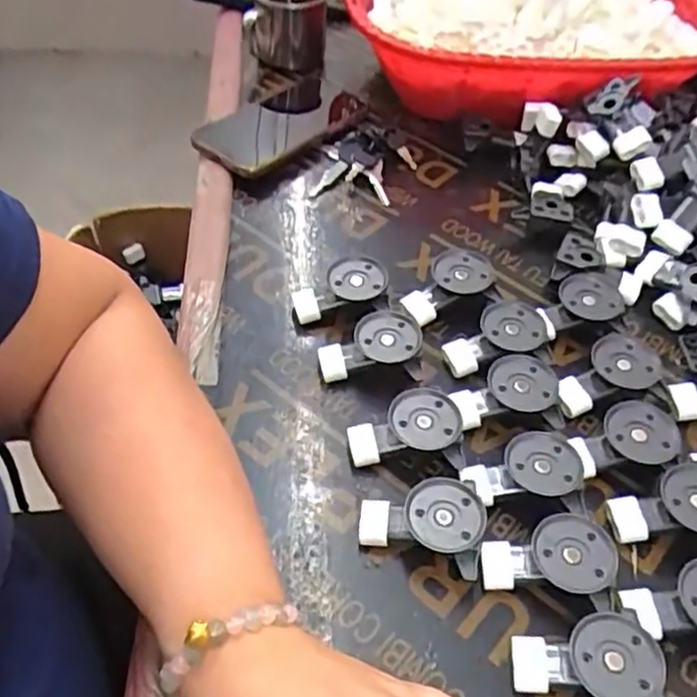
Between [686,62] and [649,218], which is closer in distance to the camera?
[649,218]

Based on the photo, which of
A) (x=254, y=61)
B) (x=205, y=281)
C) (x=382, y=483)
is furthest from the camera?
(x=254, y=61)

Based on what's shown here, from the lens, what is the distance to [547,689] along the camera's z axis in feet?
1.07

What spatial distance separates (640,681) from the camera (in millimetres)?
315

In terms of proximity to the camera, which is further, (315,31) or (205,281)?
(315,31)

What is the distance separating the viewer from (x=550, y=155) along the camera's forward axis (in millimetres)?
613

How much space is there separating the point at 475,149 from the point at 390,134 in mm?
77

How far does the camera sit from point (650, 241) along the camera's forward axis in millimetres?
525

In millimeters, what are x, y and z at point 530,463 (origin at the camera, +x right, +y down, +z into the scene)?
(104, 66, 390)

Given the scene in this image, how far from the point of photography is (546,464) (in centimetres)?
38.8

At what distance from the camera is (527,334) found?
1.483 feet

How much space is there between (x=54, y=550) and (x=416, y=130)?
46.9 centimetres

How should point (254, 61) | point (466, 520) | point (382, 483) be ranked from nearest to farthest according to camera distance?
point (466, 520)
point (382, 483)
point (254, 61)

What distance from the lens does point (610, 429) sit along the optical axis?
0.41 m

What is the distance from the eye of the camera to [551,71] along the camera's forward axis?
57.4cm

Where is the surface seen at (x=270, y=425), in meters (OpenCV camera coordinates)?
(-0.049, 0.049, 0.428)

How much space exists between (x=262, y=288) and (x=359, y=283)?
76mm

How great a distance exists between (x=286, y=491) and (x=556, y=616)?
0.16 m

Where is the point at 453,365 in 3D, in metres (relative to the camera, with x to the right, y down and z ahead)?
(0.070, 0.011, 0.459)

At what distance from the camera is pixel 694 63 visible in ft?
1.96

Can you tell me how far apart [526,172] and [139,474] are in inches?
16.50

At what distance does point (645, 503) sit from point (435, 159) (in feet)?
1.18

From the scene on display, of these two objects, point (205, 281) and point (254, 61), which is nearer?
point (205, 281)
